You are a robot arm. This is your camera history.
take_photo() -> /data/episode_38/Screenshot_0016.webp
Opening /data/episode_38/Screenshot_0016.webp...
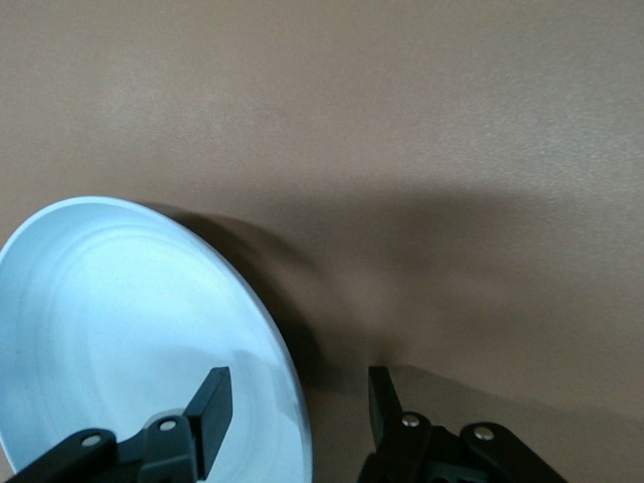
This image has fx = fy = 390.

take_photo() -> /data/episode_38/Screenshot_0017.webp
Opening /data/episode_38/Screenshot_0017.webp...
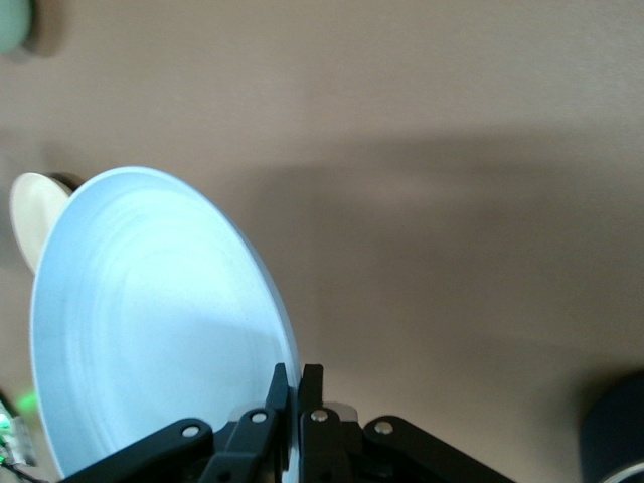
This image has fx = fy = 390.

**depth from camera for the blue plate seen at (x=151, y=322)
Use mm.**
Roughly 225 mm

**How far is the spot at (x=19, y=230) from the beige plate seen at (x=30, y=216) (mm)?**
Roughly 47 mm

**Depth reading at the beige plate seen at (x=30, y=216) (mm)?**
Roughly 591 mm

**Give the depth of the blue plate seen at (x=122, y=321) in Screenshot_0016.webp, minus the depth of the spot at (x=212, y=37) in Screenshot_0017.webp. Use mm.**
-164 mm

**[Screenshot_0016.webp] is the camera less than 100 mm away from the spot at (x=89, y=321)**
No

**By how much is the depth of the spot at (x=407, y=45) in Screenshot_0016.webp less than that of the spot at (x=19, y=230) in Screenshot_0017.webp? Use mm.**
470 mm

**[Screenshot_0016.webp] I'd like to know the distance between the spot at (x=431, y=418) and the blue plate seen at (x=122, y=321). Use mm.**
Roughly 162 mm

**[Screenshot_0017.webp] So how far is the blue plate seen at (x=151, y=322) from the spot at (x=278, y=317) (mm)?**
Roughly 110 mm

